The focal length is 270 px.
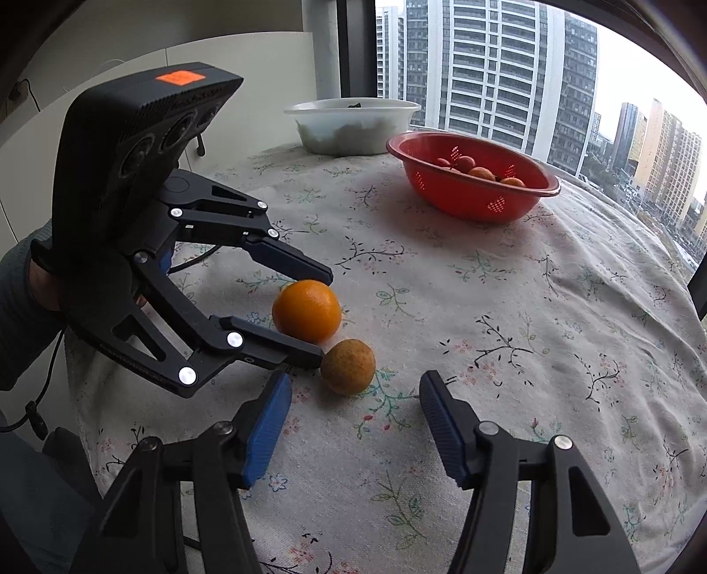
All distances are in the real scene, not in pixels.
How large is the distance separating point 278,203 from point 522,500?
32.4cm

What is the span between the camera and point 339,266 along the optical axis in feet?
0.660

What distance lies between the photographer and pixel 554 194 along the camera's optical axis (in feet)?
0.602

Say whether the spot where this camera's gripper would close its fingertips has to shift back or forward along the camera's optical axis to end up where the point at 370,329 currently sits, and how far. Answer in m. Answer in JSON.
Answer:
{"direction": "forward", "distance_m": 0.033}

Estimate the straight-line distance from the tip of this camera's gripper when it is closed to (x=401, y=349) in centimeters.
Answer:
3.6

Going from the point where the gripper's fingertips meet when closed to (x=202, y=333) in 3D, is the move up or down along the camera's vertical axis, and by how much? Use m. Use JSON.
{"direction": "up", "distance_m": 0.025}

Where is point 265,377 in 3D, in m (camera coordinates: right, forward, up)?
(-0.050, 0.142, -0.040)

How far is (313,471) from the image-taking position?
0.107 m

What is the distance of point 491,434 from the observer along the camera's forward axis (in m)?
0.069

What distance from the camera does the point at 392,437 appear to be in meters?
0.116

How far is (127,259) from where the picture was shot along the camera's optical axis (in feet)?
0.301

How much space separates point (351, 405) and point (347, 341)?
0.033m

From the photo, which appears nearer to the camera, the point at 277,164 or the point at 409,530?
the point at 409,530

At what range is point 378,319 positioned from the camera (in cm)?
16.7

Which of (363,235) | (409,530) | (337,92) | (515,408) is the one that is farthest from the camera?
(337,92)

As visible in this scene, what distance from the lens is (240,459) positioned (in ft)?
0.207

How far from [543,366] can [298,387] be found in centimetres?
14.7

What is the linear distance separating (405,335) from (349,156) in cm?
33.2

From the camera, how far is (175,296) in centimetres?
10.0

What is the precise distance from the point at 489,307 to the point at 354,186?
213mm

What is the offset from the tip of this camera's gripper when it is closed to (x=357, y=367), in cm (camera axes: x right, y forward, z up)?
(0.0, -0.8, 0.9)

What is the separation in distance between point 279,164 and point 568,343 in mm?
430

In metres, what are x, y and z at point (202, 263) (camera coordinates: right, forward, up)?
(-0.134, 0.210, 0.038)

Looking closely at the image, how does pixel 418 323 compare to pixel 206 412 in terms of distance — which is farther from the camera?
pixel 418 323

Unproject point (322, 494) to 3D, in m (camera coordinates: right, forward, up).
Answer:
(-0.014, 0.099, -0.084)

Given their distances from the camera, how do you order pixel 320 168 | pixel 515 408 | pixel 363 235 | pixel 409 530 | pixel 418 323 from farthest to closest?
pixel 320 168 > pixel 363 235 > pixel 418 323 > pixel 515 408 > pixel 409 530
